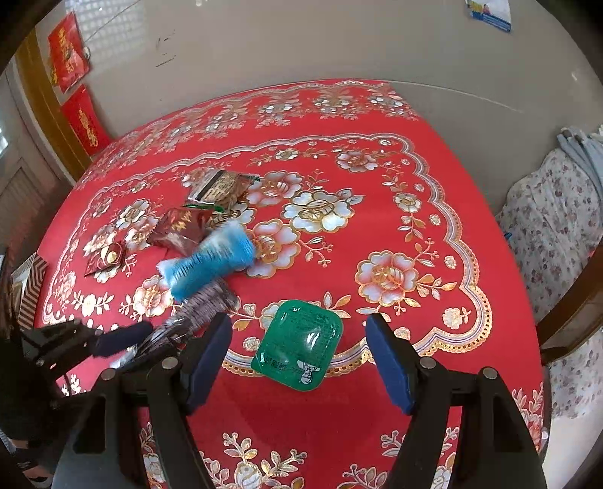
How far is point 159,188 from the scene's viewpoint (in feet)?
0.907

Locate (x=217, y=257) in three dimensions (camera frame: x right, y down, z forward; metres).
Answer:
(-0.065, 0.010, 0.171)

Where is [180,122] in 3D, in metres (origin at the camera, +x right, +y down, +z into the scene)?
(-0.269, -0.278, 0.422)

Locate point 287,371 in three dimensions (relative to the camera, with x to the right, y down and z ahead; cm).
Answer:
(-0.8, 7.3, 12.1)

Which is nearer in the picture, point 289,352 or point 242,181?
point 289,352

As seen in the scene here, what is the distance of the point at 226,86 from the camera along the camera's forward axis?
0.466 m

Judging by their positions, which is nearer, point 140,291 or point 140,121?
point 140,291

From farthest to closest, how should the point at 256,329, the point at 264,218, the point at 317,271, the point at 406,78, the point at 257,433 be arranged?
the point at 406,78 → the point at 264,218 → the point at 317,271 → the point at 256,329 → the point at 257,433

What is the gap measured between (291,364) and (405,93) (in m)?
0.633

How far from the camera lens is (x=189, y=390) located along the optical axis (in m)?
0.061

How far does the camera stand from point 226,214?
0.208 meters

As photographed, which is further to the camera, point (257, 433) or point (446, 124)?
point (446, 124)

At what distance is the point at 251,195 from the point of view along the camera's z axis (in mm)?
235

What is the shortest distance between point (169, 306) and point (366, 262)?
0.167m

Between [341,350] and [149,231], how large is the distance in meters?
0.237

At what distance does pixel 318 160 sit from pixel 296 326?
0.630ft

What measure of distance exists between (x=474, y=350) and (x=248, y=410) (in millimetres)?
163

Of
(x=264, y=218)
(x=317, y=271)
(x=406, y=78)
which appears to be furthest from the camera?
(x=406, y=78)

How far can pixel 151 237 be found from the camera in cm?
20.3

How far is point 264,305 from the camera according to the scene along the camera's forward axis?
0.165 m

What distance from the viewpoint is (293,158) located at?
0.265 meters

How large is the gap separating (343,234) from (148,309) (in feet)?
0.614

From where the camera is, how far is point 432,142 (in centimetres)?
26.4
